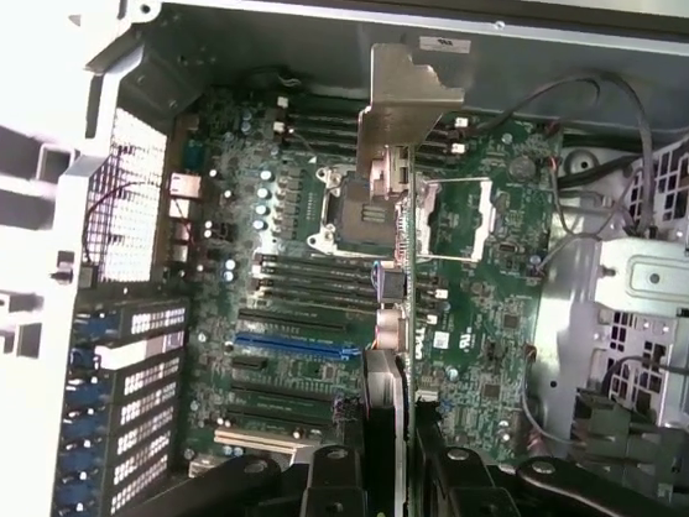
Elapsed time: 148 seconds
- Give me the range from the camera to the point at (633,22). Report lengths in mm. No need to be exact. Tell me briefly.
- About 243 mm.
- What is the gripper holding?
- A green circuit board with a metal bracket
- i need the depth for the point at (541,141)
Report lengths in mm. No need to be exact. Tell me briefly.
- It's roughly 390 mm from the lens.
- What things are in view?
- Computer case, motherboard, expansion slots, cables, circuit board, black gripper
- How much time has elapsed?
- 148 seconds
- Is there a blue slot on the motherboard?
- Yes, there is a blue slot on the motherboard.
- Need to know if the spot near (386,400) is further from the camera than the point at (243,396).
- nope
